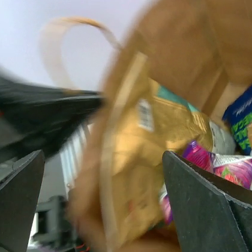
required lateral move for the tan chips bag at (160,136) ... right
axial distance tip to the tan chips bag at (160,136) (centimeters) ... 10.2
